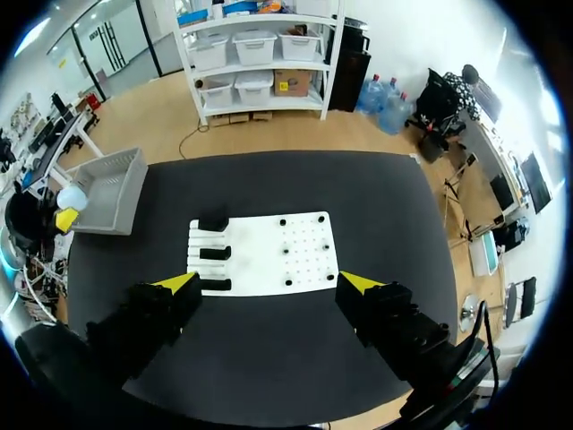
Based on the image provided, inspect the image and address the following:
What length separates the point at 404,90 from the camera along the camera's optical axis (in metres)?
1.508

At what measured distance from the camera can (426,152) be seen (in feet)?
4.655

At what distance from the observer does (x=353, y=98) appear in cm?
154.8

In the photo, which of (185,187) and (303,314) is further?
(185,187)

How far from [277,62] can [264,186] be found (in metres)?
1.247

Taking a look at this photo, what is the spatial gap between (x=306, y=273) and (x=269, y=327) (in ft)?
0.408

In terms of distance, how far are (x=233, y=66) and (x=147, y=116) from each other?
151.4 cm

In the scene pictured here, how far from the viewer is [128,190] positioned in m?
0.361

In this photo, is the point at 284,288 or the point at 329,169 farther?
the point at 329,169

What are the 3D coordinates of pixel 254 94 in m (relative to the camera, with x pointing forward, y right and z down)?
(1.363, -0.168, -0.950)

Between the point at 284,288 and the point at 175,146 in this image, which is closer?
the point at 284,288

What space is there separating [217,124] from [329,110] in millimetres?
1142

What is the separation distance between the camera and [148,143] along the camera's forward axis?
1584 mm

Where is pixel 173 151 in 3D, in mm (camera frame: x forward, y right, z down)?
(1506, -933, -524)

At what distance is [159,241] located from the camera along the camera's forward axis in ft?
1.214

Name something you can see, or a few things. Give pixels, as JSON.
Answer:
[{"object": "pale blue egg-shaped earbud case", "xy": [72, 198]}]

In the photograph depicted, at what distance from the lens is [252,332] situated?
295 millimetres

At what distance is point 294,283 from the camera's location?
13.01 inches
